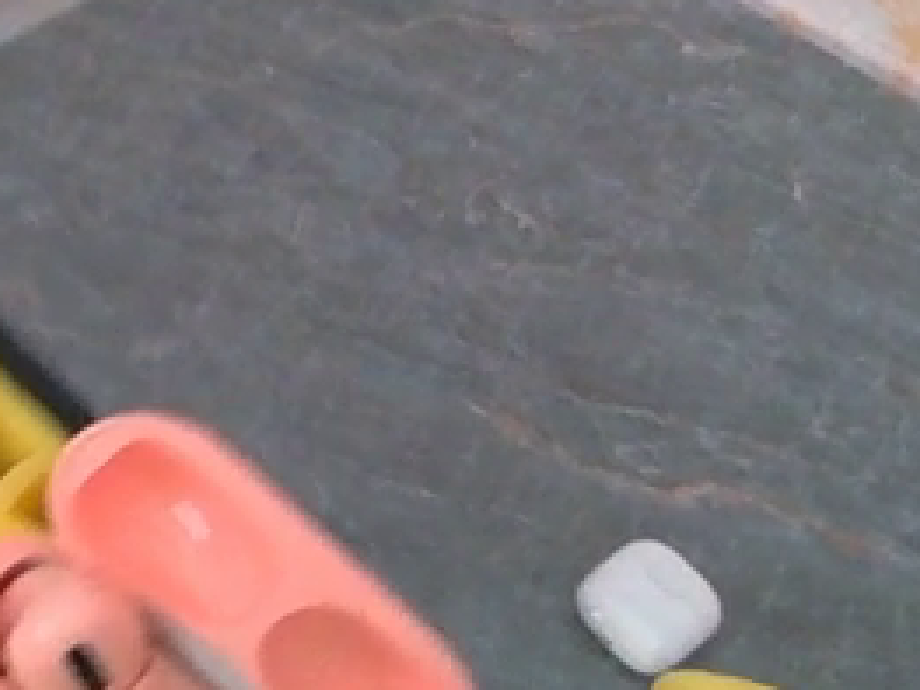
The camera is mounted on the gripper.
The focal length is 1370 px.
Tell me how wide the small white pebble-like case is. I need it in metres. Tell me briefly. Answer: 0.047 metres, roughly.
Can you tell how far the grey table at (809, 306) is from the camera? I need it in metres. Tell me briefly. Answer: That's 0.626 metres.
How far off is the small white pebble-like case from whoever took this picture? I need it in metres. Use a full sentence. Answer: The camera is 0.507 metres from the small white pebble-like case.
